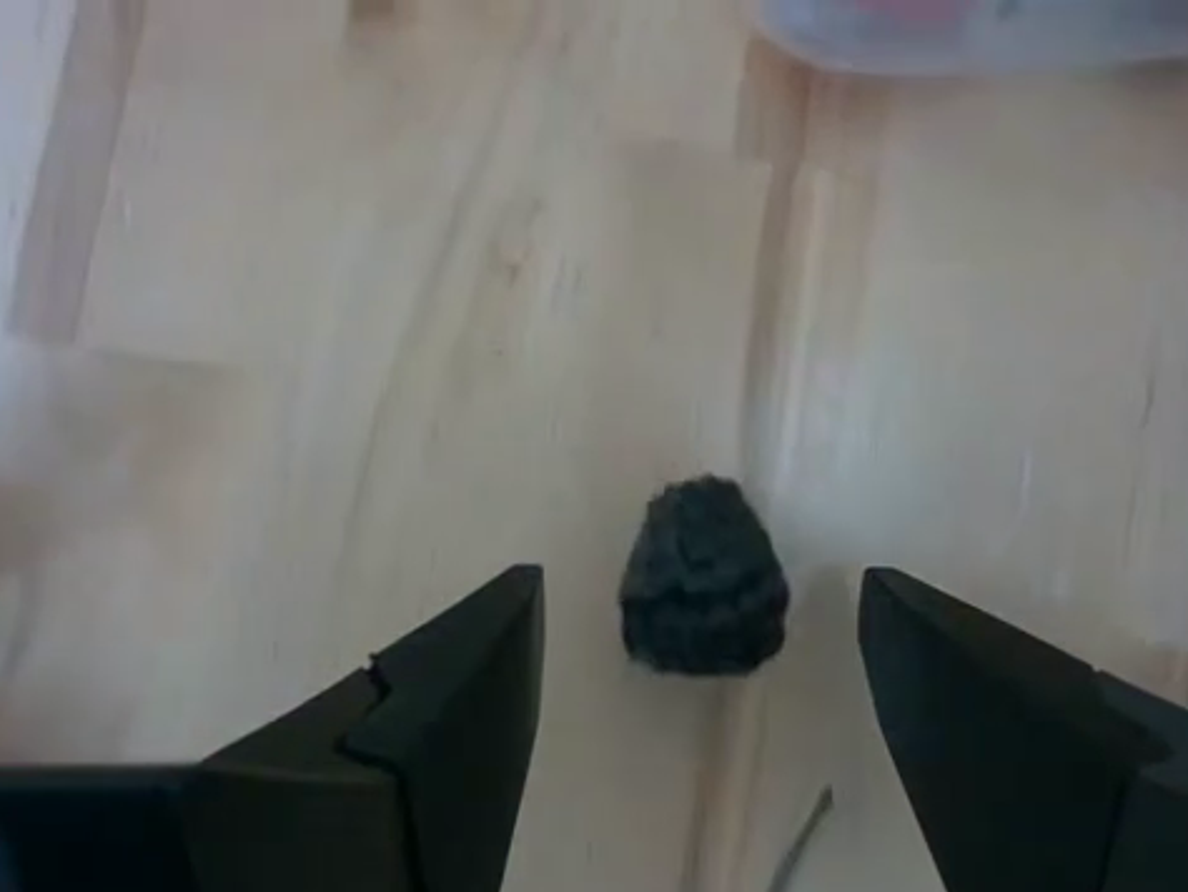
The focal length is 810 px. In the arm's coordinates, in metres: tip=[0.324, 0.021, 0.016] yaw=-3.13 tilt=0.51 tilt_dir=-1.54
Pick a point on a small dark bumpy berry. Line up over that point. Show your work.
Small dark bumpy berry: at (705, 577)
Where the gripper would land: (705, 602)
Offset right in the image ≈ 0.000 m
Offset up in the image ≈ 0.004 m
Image right, in the arm's axes = (cos(yaw), sin(yaw)) = (cos(-3.13), sin(-3.13)) = (-1.000, -0.012)
Image up, in the arm's axes = (-sin(yaw), cos(yaw)) = (0.012, -1.000)
Move = offset right × image right + offset up × image up = 0.000 × (-1.000, -0.012) + 0.004 × (0.012, -1.000) = (0.000, -0.004) m
Goal = tip + move = (0.324, 0.021) + (0.000, -0.004) = (0.324, 0.017) m
Distance to move = √(0.000² + (-0.004)²) = 0.004 m
Already lined up (within 0.02 m)? 0.004 < 0.02, so yes
